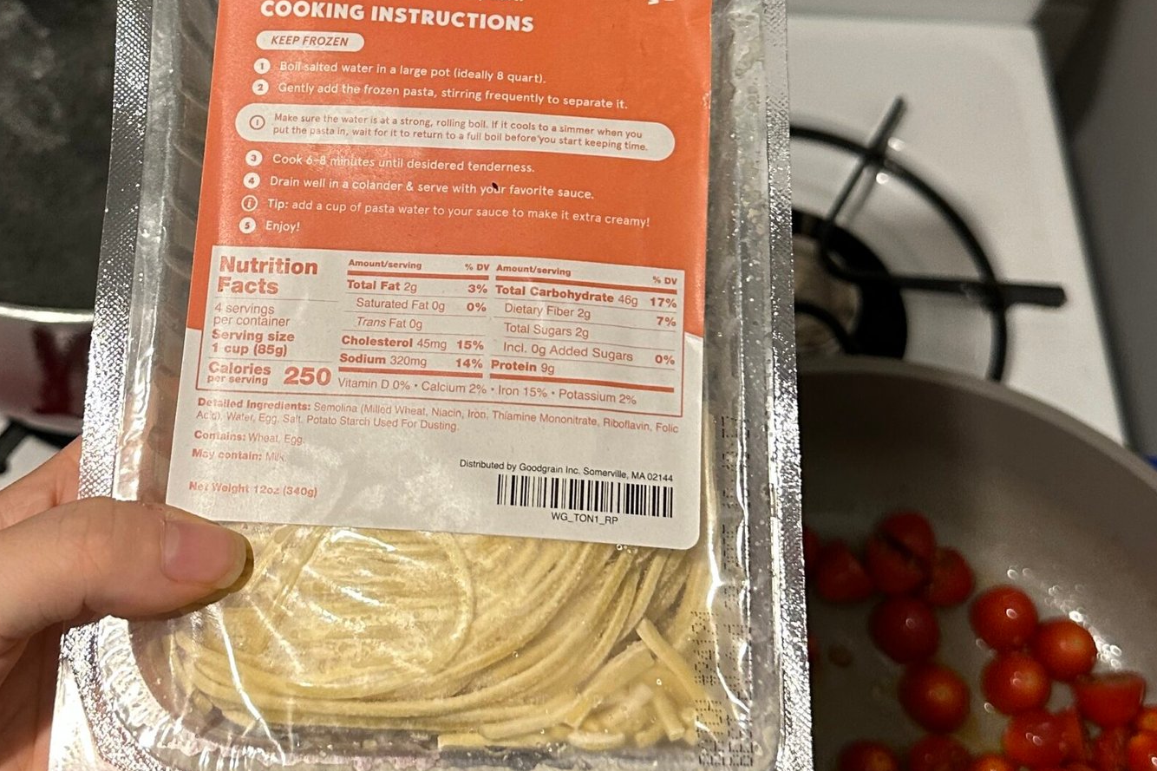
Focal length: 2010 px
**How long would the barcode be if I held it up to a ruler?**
3.7 cm

